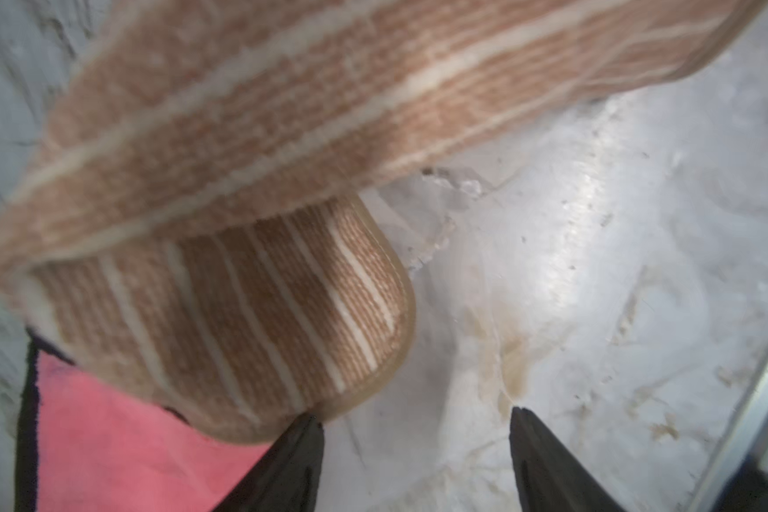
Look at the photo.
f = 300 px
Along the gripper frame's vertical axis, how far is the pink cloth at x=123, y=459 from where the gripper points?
0.065 meters down

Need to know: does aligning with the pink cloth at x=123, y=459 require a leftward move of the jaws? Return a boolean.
true

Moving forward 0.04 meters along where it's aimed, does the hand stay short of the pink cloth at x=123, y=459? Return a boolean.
false

